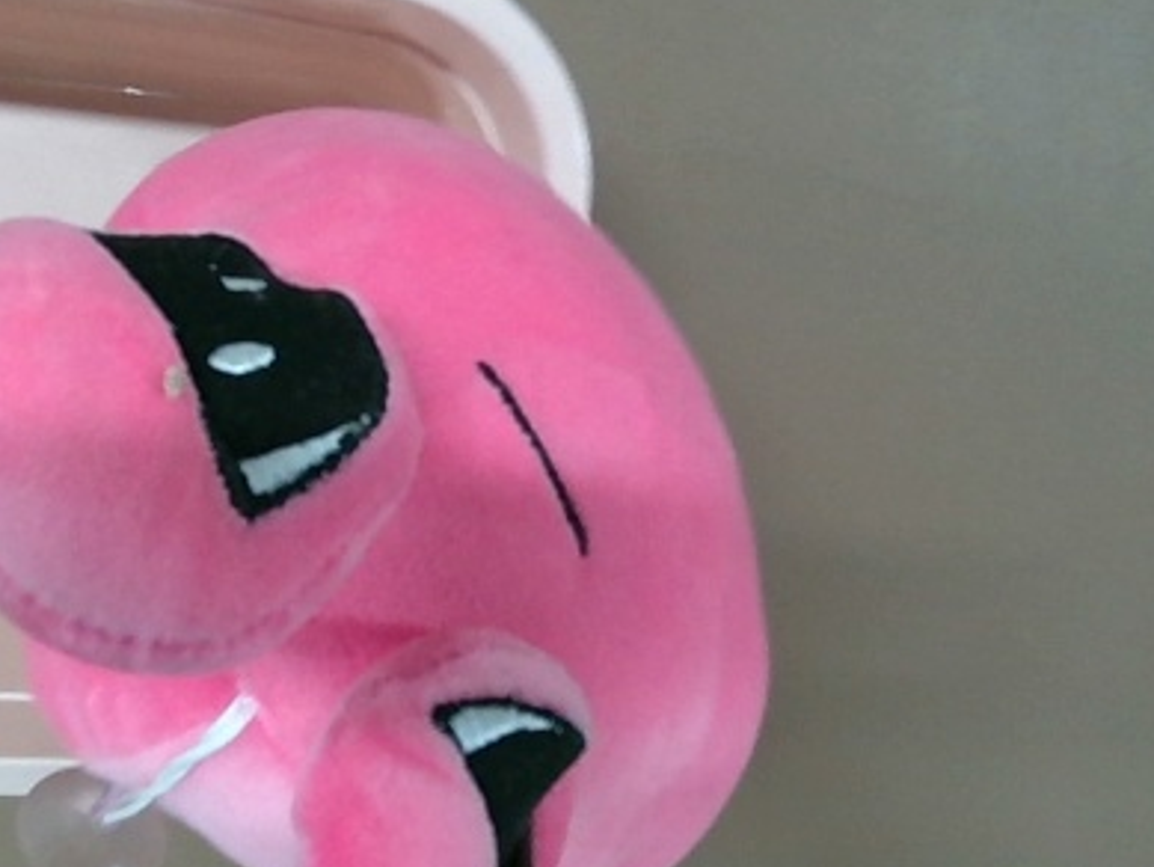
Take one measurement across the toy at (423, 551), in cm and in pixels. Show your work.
Real size ≈ 12.1 cm
Endpoints: (106, 780), (688, 360)
Size in the image = √((688 − 106)² + (780 − 360)²) = 718 px
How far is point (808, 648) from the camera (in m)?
0.531
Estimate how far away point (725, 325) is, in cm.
48.8
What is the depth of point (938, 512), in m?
0.528
